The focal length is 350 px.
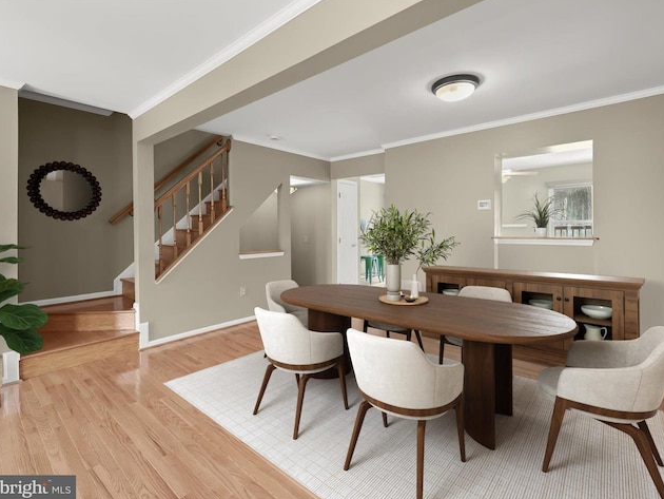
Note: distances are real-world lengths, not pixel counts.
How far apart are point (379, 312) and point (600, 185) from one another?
290cm

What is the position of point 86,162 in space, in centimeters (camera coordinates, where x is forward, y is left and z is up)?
(425, 300, 106)

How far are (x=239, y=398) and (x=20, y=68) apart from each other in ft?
9.90

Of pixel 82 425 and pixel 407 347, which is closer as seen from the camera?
pixel 407 347

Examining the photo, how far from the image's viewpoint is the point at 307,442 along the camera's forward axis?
2089 mm

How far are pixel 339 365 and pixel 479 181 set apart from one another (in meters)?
3.04

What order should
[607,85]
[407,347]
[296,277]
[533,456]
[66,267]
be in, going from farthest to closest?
[296,277], [66,267], [607,85], [533,456], [407,347]

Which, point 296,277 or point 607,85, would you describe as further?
point 296,277

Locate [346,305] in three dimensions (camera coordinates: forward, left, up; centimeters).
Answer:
(248, -10, -40)

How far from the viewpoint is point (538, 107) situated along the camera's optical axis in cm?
360

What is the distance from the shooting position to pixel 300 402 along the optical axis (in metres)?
2.15

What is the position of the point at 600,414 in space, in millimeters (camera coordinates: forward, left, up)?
(1615, -1242, -762)

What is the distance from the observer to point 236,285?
4.74 m

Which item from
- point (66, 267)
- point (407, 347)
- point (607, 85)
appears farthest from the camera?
point (66, 267)

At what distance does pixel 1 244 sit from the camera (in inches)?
114

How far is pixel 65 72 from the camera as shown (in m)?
2.73

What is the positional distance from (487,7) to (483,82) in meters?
1.10

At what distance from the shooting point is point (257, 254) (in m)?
5.01

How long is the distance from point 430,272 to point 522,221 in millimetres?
4846

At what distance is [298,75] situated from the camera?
2.12 metres

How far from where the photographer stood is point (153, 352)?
11.9 ft

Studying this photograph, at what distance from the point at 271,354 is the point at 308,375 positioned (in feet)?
0.91
